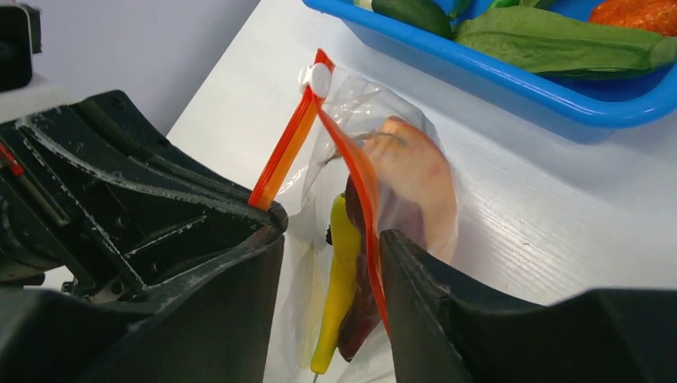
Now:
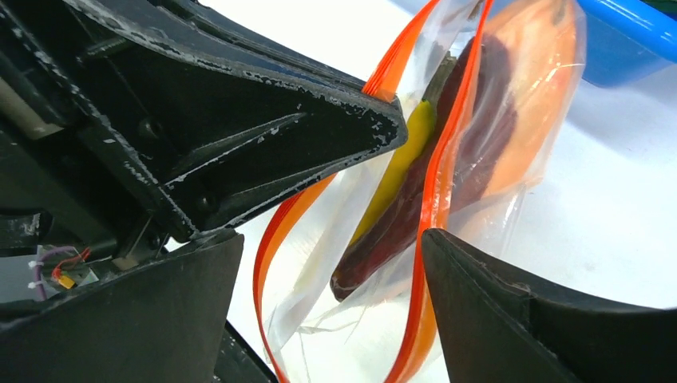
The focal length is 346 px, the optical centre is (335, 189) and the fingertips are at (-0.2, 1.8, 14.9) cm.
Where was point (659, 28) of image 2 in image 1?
[575, 103]
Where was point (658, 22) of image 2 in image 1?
[575, 100]
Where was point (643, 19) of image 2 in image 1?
[562, 98]
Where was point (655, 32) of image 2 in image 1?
[573, 107]
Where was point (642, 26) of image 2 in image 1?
[562, 103]
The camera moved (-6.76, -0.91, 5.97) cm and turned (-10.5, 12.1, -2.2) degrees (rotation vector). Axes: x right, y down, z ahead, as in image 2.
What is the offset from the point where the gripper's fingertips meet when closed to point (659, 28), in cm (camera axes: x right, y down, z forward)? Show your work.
Same point in image 1: (575, 103)
Lens distortion: small
With the camera's turn undone = (575, 103) rotated by (10.5, -12.1, 2.2) degrees = (493, 54)
Shift in x = 493 − 659 = -166 px
Pixels from centre = 493 − 335 = 158 px
Depth = (focal length × move right − pixels from centre × move ahead) ÷ shift = (346 × (-6.76) − 158 × 5.97) ÷ (-166) = (-2338.96 − 943.26) ÷ (-166) = -3282.22 ÷ (-166) = 19.8 cm
Right of the camera ≈ 18.8 cm
Down from the camera ≈ -9.4 cm
From the fingertips = (right, down, depth) − fingertips = (18.8, -9.4, 19.8) − (-0.2, 1.8, 14.9) = (19.0, -11.2, 4.9) cm
Is that point where the fingertips would close? no
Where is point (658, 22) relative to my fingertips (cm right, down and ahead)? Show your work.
Same point in image 1: (575, 100)
Lens distortion: small
With the camera's turn undone = (575, 100) rotated by (10.5, -12.1, 2.2) degrees = (494, 51)
Shift in x = 494 − 658 = -164 px
Pixels from centre = 494 − 335 = 159 px
Depth = (focal length × move right − pixels from centre × move ahead) ÷ shift = (346 × (-6.76) − 159 × 5.97) ÷ (-164) = (-2338.96 − 949.23) ÷ (-164) = -3288.19 ÷ (-164) = 20.0 cm
Right of the camera ≈ 18.8 cm
Down from the camera ≈ -9.8 cm
From the fingertips = (right, down, depth) − fingertips = (18.8, -9.8, 20.0) − (-0.2, 1.8, 14.9) = (19.0, -11.6, 5.1) cm
Is that point where the fingertips would close? no
